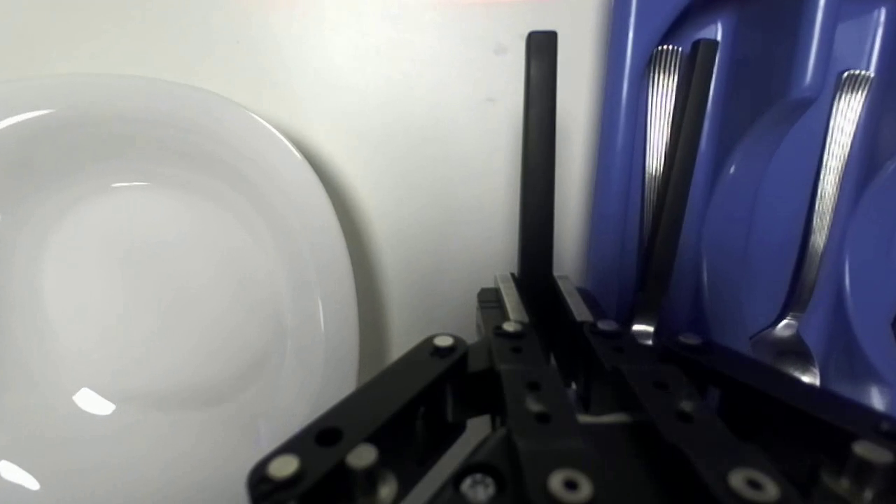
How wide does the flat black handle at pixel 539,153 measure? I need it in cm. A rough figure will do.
1 centimetre
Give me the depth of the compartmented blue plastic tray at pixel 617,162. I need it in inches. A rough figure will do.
7 inches
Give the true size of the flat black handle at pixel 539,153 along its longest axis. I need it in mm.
90 millimetres
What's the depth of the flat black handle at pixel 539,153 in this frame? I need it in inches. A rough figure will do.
7 inches
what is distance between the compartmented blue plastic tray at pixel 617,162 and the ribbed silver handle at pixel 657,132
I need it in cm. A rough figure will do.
5 centimetres
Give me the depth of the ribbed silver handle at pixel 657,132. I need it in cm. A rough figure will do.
22 centimetres
